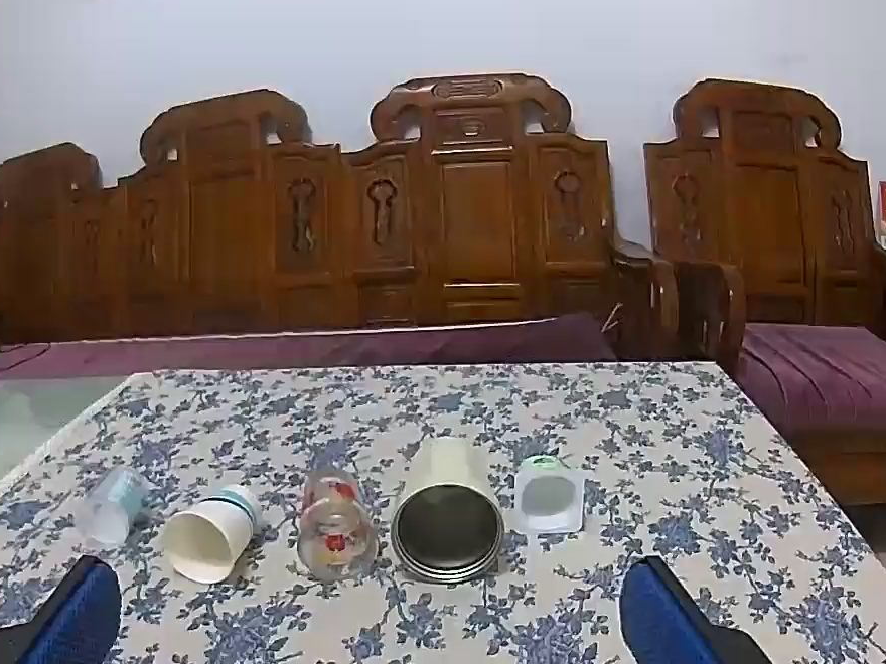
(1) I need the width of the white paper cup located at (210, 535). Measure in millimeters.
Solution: It measures about 60 mm.
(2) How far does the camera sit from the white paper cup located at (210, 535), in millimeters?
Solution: That's 499 mm.
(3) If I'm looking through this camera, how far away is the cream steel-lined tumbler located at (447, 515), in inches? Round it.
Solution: Its depth is about 20 in.
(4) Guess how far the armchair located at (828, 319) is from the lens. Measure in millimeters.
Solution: It's roughly 1320 mm from the lens.
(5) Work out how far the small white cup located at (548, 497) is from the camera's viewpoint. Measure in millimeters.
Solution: Somewhere near 528 mm.
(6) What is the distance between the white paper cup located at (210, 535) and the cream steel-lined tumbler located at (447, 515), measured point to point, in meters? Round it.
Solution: Straight line: 0.20 m.
